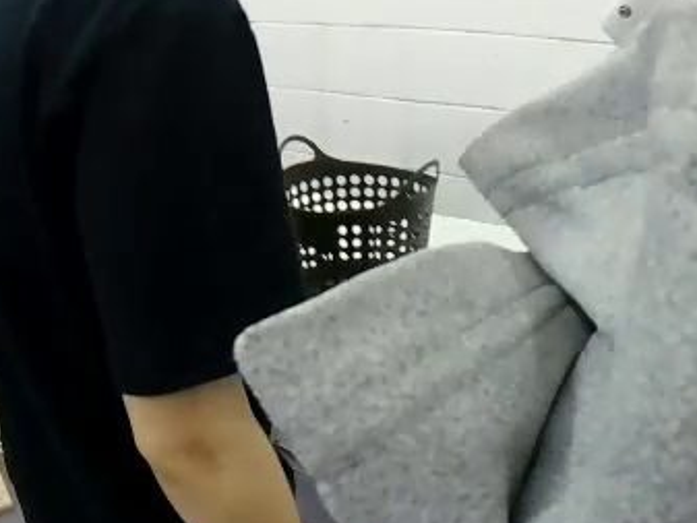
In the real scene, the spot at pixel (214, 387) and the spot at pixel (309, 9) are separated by 1687 millimeters, point to point.
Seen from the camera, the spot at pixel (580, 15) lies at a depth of 1596 millimeters.
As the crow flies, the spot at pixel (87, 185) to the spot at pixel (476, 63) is 1464 millimeters.
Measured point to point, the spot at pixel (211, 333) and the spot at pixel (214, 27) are 187 millimeters apart.
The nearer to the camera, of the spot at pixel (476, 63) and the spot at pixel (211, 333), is the spot at pixel (211, 333).
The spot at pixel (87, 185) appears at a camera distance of 444 millimeters.
